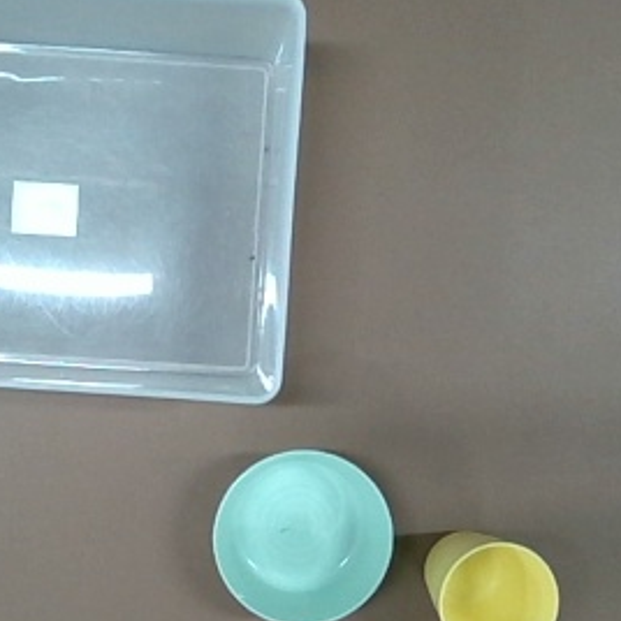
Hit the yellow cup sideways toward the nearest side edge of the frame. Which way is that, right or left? Right.
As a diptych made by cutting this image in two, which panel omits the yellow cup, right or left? Left.
